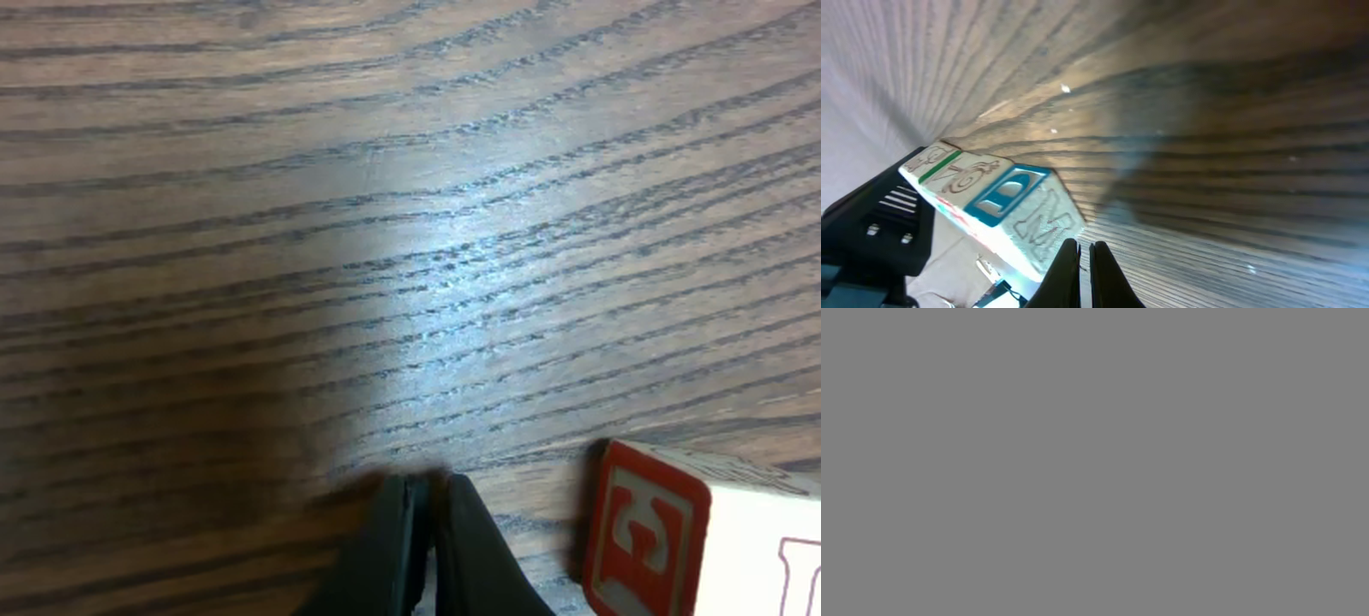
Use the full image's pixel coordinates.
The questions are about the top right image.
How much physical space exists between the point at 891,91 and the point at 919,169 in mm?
67

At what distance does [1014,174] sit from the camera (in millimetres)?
116

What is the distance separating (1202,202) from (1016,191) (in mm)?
67

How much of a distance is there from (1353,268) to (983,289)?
781 mm

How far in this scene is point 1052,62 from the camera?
0.218 feet

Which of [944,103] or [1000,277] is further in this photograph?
[1000,277]

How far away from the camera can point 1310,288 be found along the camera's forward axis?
0.061 metres

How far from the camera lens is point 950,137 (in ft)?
0.538

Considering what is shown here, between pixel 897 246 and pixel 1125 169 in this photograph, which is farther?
pixel 897 246

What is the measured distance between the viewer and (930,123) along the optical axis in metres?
0.173

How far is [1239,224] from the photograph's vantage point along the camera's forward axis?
62 mm

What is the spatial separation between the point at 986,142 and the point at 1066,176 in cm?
5.1

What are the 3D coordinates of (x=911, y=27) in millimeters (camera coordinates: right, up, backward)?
(-68, 47, -103)

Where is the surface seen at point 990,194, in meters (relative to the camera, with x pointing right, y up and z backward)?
(-0.041, -0.017, -0.110)

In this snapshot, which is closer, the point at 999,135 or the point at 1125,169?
the point at 1125,169

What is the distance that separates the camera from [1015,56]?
0.243 feet

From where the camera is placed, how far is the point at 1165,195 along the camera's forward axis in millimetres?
72
